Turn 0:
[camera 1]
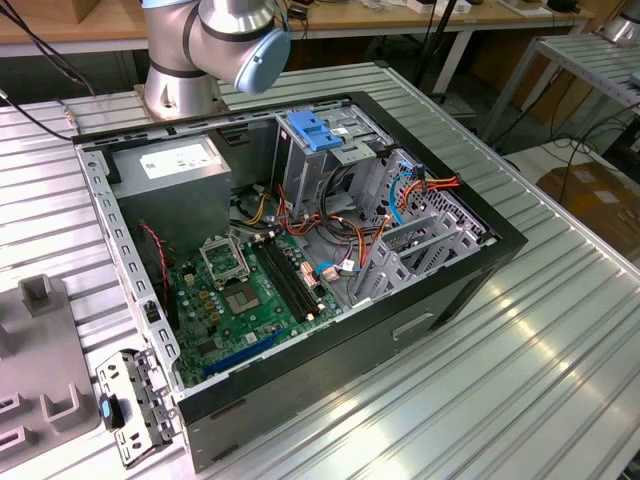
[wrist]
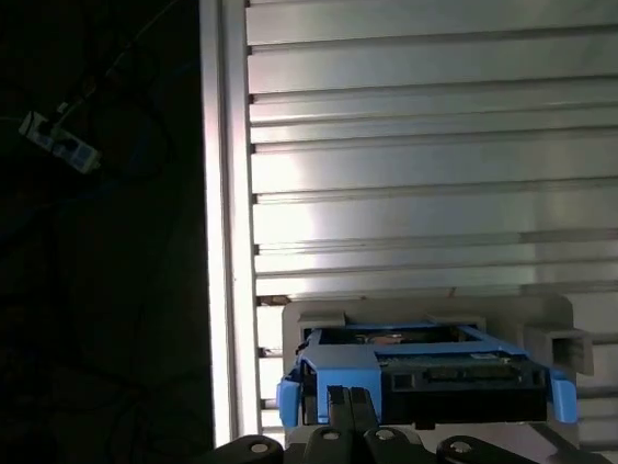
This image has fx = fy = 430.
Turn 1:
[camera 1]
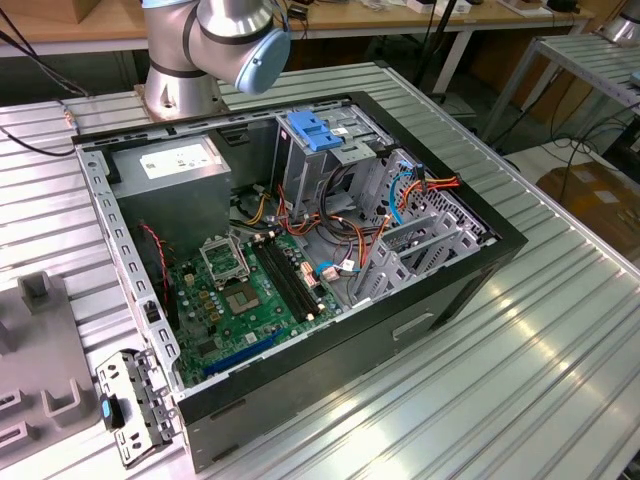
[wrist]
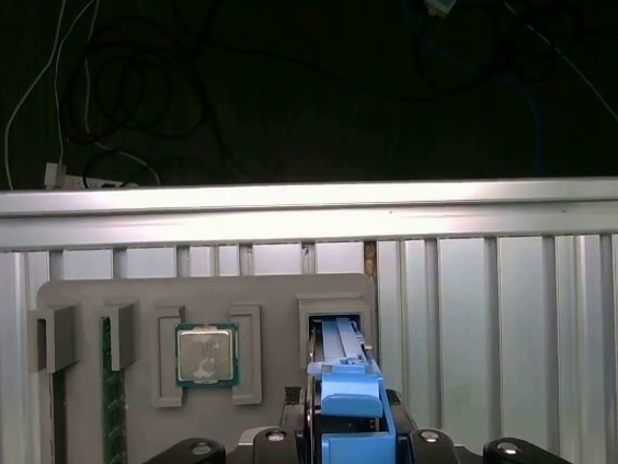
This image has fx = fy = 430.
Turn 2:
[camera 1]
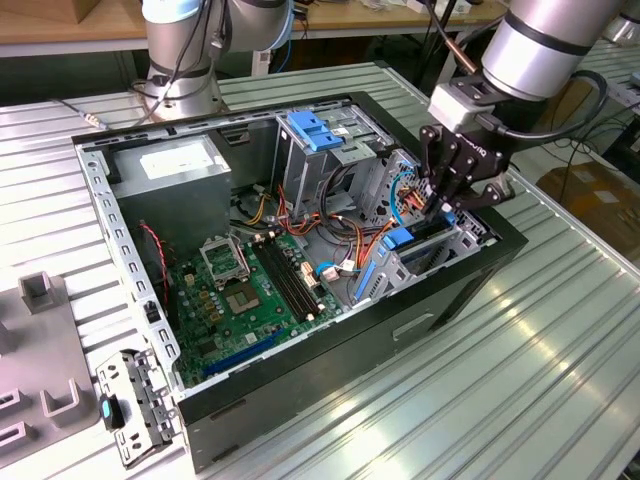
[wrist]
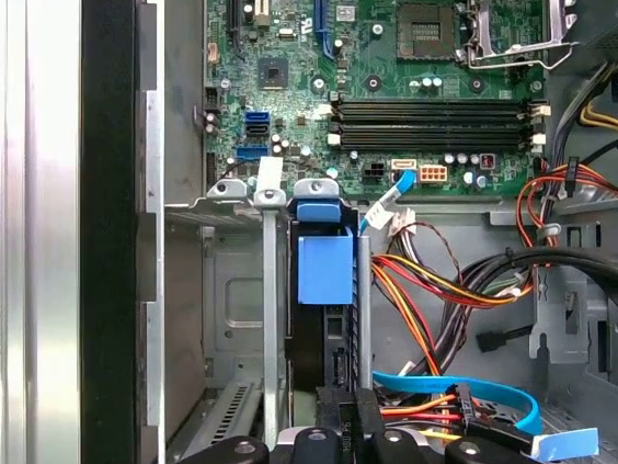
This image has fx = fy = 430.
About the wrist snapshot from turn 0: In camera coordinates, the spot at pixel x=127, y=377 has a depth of 46.5 inches.
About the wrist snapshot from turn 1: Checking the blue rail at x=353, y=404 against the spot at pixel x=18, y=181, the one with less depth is the blue rail at x=353, y=404.
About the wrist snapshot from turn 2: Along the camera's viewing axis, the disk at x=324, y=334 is 6.7 inches out.
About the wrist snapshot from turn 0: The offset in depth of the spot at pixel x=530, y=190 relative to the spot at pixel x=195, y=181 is -34.3 inches.
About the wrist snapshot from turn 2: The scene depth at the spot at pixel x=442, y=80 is 12.2 inches.
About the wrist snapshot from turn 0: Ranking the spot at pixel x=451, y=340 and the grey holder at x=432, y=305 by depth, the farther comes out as the grey holder at x=432, y=305.
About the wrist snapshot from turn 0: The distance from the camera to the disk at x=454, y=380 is 6.9 inches.
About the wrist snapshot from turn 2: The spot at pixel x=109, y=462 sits 5.9 inches from the camera.
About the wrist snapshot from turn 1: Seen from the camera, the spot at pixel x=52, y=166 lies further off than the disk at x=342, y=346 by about 35.0 inches.
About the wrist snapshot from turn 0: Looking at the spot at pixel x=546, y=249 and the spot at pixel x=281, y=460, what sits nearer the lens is the spot at pixel x=281, y=460.
